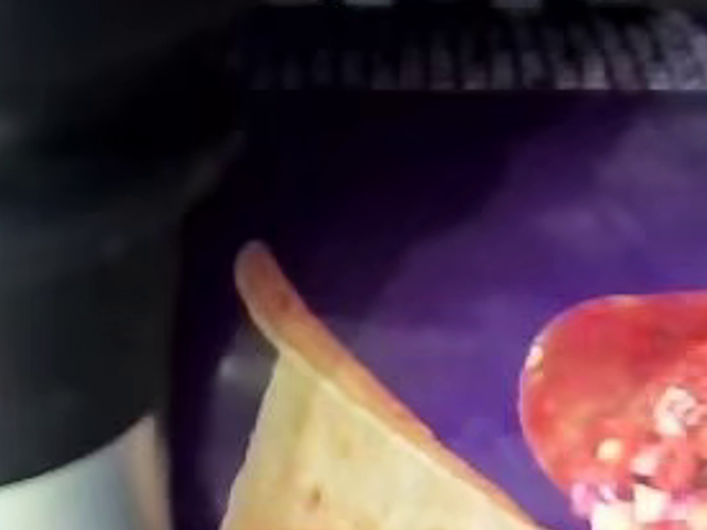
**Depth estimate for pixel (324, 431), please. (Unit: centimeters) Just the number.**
7.9

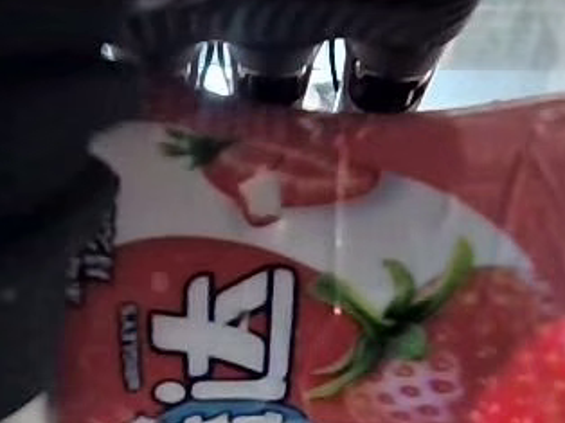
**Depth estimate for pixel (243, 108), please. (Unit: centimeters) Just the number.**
9.3

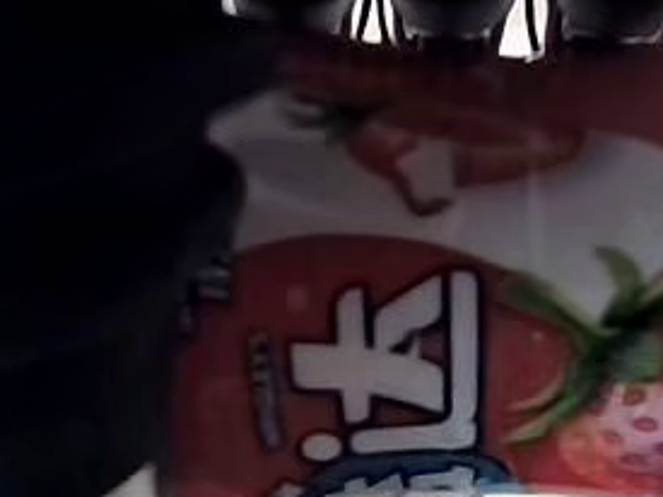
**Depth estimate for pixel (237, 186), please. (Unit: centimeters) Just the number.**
6.7

